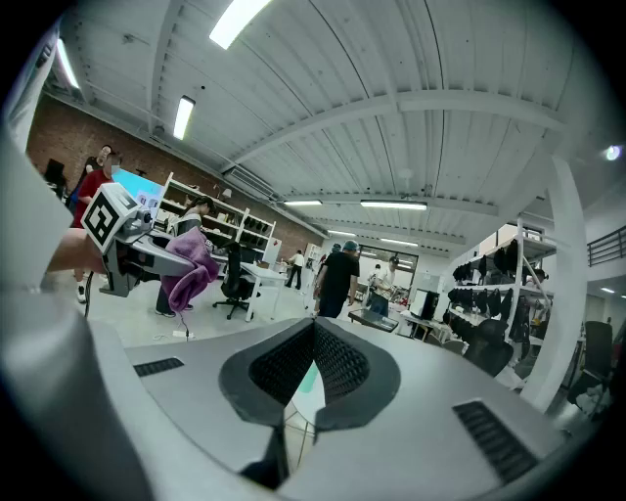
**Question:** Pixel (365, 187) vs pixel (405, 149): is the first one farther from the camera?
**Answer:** Yes

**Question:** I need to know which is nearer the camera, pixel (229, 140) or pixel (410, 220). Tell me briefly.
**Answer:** Going with pixel (229, 140).

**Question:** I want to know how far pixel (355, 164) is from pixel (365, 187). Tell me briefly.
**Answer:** Around 69 cm.

